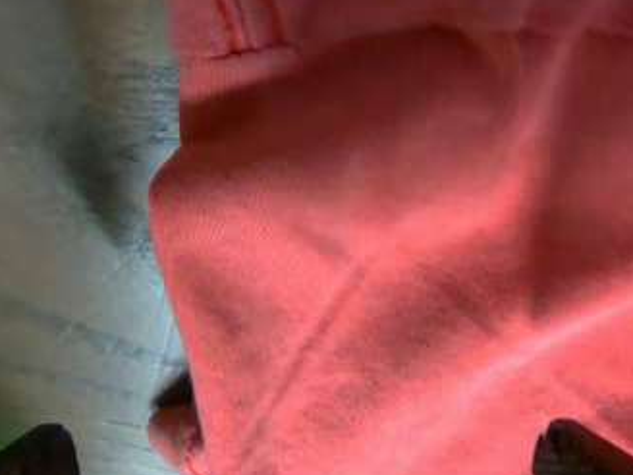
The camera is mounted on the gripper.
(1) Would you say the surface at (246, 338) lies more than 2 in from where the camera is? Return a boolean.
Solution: True
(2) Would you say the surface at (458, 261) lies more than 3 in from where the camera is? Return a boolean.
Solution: True
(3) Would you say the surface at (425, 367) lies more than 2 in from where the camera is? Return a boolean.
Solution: True
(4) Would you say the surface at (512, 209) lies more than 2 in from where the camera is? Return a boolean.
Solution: True
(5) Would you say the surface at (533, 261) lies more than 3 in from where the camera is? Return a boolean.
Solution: True
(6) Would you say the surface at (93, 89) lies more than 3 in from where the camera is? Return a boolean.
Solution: True
